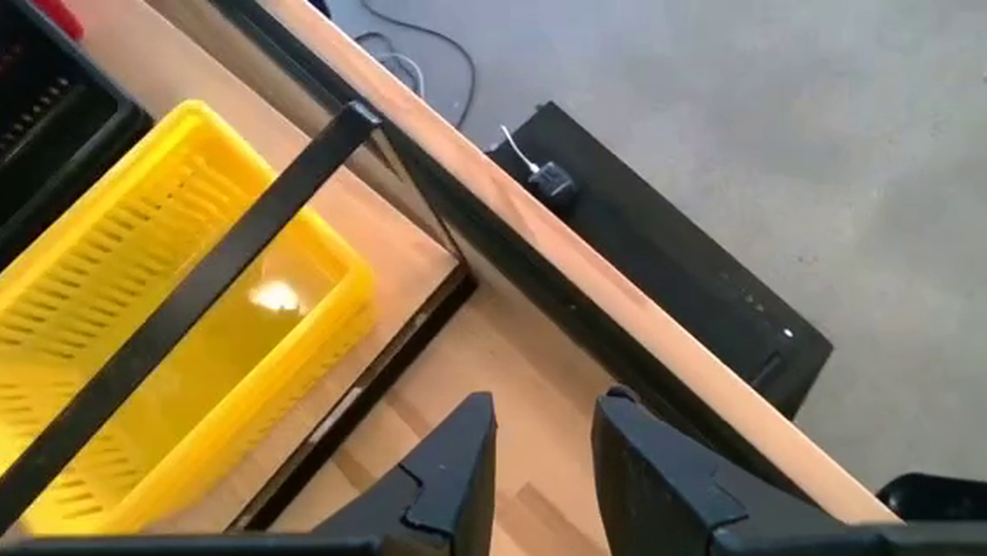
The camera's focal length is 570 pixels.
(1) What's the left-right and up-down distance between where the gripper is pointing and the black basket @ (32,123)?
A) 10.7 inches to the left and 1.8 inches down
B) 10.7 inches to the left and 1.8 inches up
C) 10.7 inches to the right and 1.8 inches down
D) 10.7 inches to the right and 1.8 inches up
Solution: B
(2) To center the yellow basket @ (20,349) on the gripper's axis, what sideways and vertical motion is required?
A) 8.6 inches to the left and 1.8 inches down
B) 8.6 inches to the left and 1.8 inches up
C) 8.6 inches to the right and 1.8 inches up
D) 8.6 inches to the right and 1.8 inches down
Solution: A
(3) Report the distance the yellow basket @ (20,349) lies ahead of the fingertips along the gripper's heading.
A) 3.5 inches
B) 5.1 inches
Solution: B
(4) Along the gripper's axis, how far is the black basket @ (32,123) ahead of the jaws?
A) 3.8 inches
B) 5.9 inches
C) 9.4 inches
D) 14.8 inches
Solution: C
